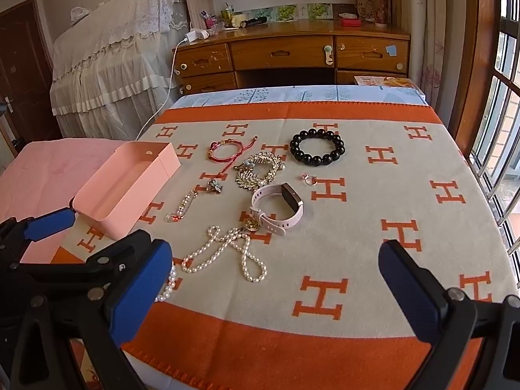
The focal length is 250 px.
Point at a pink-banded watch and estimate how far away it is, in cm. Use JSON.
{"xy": [278, 227], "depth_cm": 26.9}
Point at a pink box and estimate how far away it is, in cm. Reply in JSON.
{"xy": [117, 205], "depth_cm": 28.2}
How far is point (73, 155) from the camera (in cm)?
79.9
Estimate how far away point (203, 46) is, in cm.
108.2
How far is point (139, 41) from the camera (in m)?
1.105
